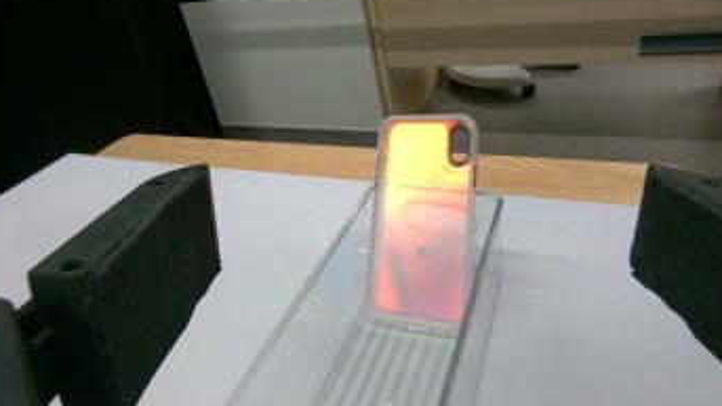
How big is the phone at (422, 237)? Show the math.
True size ≈ 14.9 cm
Edges: (418, 329), (429, 116)
Size in pixels = sqrt((429 - 418)^2 + (329 - 116)^2) = 213 px
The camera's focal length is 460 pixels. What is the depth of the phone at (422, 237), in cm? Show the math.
Depth = focal length * true size / size in pixels = 460 * 14.9 / 213 = 32.2 cm
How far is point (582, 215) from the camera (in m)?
0.383
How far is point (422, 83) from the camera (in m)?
1.981
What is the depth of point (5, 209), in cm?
56.4
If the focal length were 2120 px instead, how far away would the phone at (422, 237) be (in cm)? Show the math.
Depth = focal length * true size / size in pixels = 2120 * 14.9 / 213 = 148.3 cm
